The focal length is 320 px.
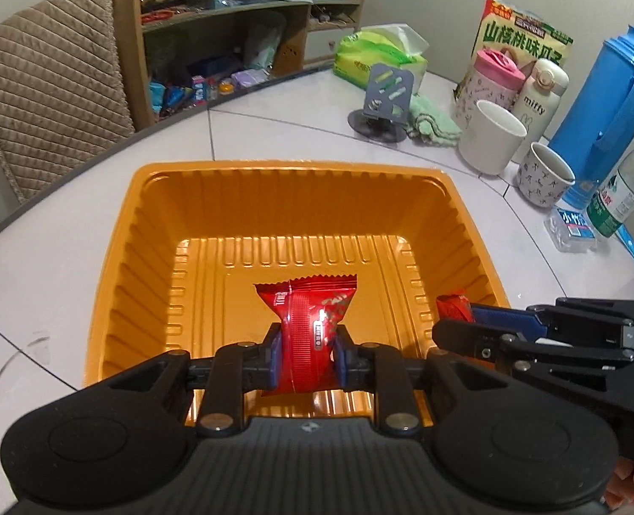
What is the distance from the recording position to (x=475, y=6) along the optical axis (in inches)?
28.47

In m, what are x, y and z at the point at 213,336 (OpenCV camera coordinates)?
(-0.076, 0.059, 0.222)

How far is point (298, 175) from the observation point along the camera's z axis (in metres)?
0.245

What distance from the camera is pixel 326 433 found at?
58mm

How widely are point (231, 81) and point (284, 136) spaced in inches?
29.99

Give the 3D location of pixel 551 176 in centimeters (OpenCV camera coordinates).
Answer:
(31.7, -10.8, 33.0)

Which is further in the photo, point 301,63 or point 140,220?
point 301,63

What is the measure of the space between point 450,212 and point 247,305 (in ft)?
0.608

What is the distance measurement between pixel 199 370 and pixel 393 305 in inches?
7.69

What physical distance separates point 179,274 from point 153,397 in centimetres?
19.7

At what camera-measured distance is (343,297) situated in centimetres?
14.9

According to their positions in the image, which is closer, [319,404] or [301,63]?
[319,404]

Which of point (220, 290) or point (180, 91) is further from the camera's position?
point (180, 91)

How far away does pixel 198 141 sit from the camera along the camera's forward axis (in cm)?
35.0

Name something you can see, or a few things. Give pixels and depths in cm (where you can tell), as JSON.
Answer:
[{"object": "white mug", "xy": [492, 142], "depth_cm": 35.4}, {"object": "blue thermos", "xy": [602, 116]}, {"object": "phone stand", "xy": [382, 104], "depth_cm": 36.6}, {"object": "larger red packet", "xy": [307, 320], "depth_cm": 14.2}, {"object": "patterned cup", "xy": [545, 179], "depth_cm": 34.1}, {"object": "orange tray", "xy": [117, 257], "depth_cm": 17.4}]

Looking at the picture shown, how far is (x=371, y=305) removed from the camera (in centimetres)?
25.7

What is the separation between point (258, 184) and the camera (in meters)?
0.244

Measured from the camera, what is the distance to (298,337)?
13.8 centimetres
